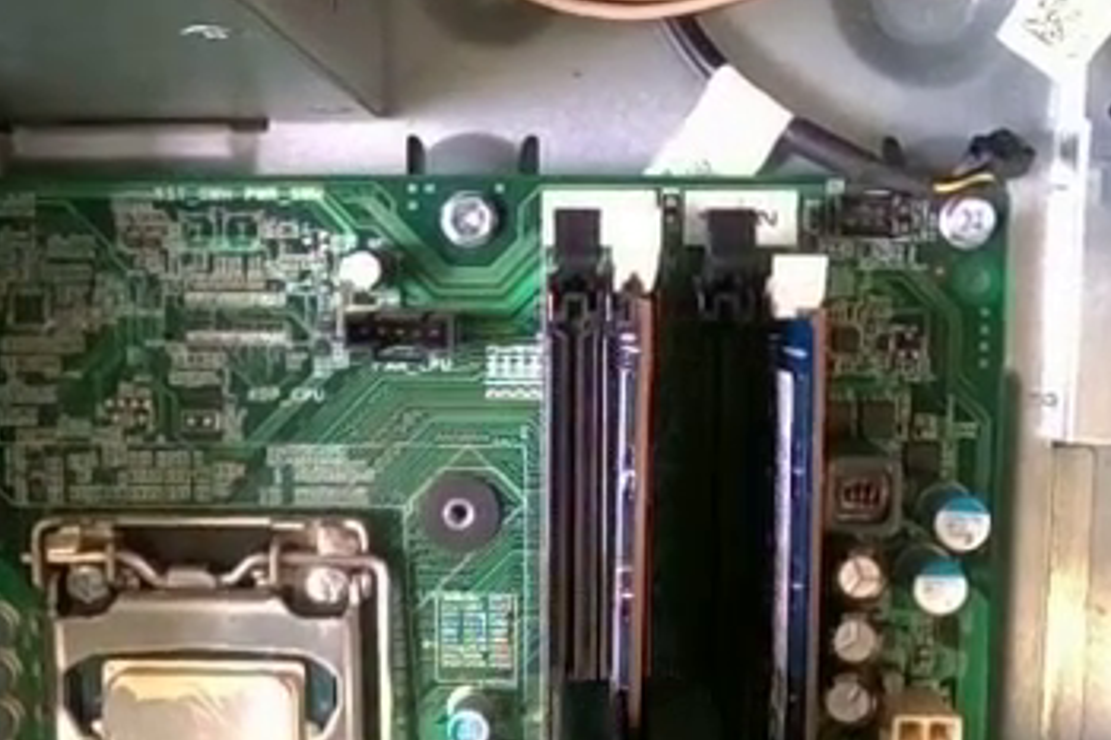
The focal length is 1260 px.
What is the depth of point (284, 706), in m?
0.19
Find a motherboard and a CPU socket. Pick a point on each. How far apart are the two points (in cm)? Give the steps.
Motherboard: pixel (7, 544), depth ≈ 18.9 cm
CPU socket: pixel (220, 681), depth ≈ 18.6 cm
Offset in the image plane ≈ 3.8 cm
Depth offset = 18.9 - 18.6 = 0.3 cm
Total distance = √(offset in the image plane² + depth offset²) = √(3.8² + 0.3²) = 3.8 cm
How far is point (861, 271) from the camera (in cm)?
18.3
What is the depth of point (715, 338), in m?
0.17
